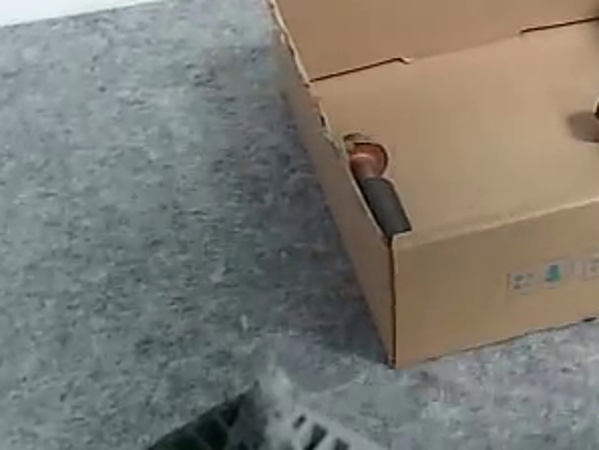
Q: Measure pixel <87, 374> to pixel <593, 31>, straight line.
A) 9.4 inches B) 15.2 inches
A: A)
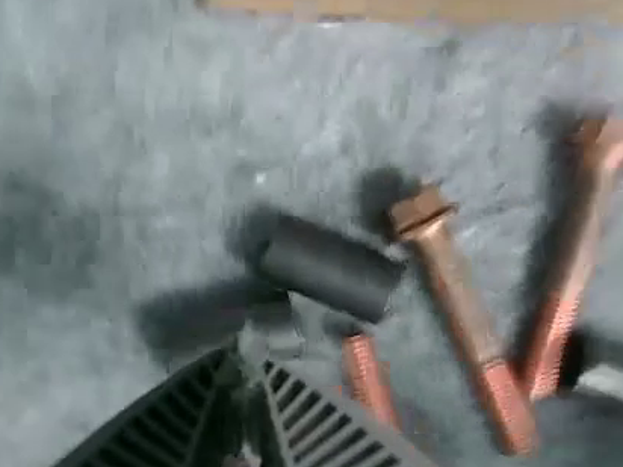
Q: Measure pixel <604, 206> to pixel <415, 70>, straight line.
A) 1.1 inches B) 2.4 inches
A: B)
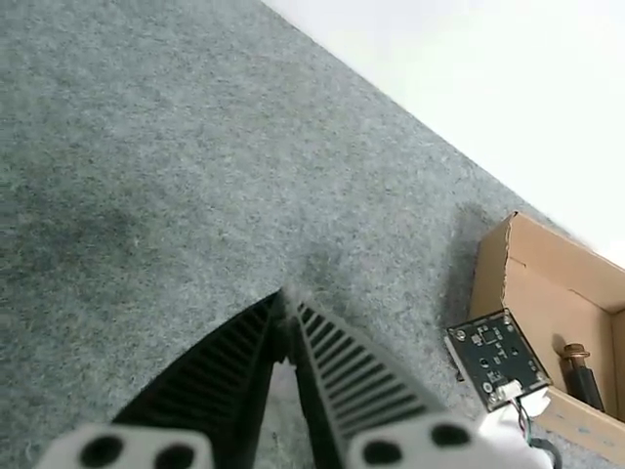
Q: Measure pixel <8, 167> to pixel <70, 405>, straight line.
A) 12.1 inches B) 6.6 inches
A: B)
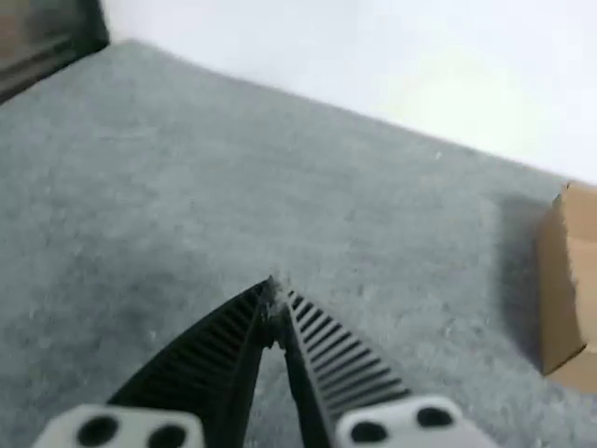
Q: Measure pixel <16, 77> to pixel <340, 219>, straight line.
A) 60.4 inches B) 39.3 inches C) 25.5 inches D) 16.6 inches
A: D)
